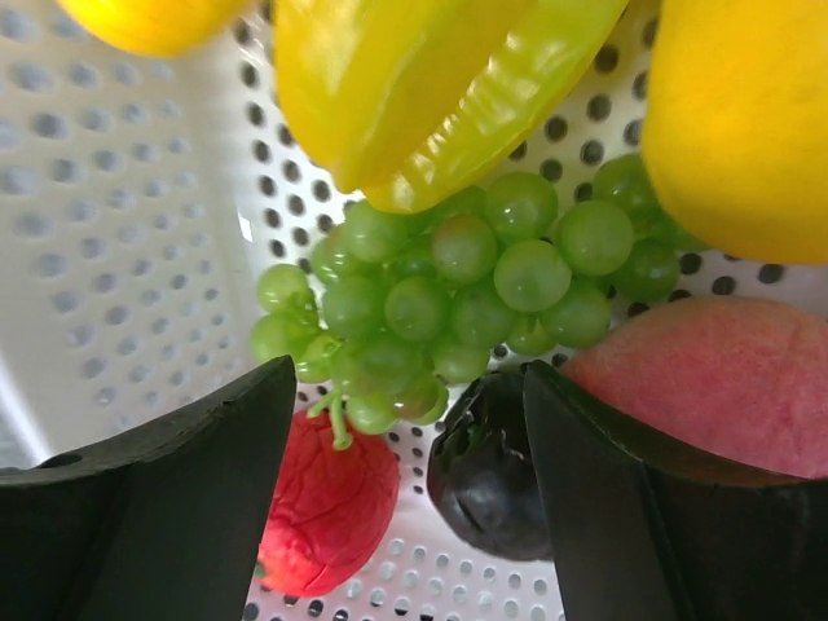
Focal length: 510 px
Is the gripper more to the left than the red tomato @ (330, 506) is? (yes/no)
no
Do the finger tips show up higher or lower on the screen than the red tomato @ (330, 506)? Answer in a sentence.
The finger tips are higher in the camera image.
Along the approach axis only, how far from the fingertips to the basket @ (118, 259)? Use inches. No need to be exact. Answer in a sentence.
The basket @ (118, 259) lies ahead of the gripper tips, along the gripper axis, by 1 inch.
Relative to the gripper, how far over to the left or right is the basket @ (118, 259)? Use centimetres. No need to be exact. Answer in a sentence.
Taken left-right from the claw, the basket @ (118, 259) is located 9 centimetres to the left.
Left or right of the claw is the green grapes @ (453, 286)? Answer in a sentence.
To line up with the green grapes @ (453, 286), the gripper must shift right.
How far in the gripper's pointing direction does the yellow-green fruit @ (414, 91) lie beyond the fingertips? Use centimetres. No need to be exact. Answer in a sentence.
Depth-wise, along the approach, the yellow-green fruit @ (414, 91) lies in front of the fingers by 2 centimetres.
